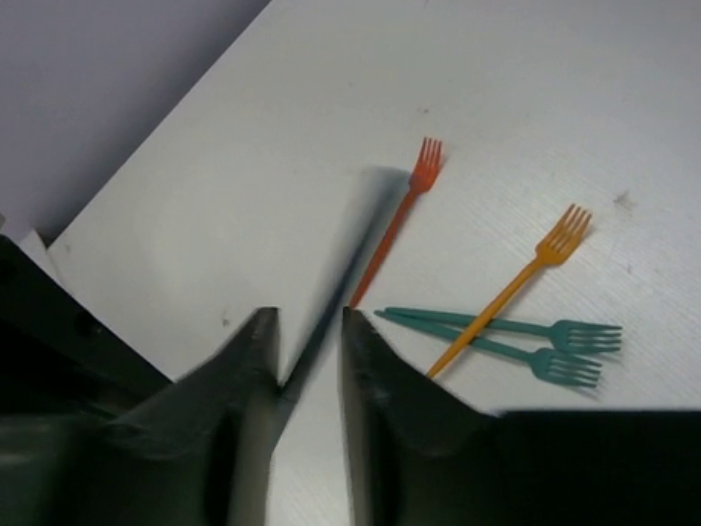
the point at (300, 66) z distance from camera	26 inches
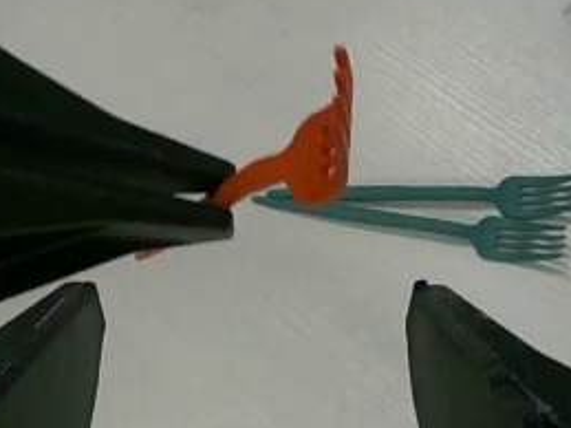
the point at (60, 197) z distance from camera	8 inches
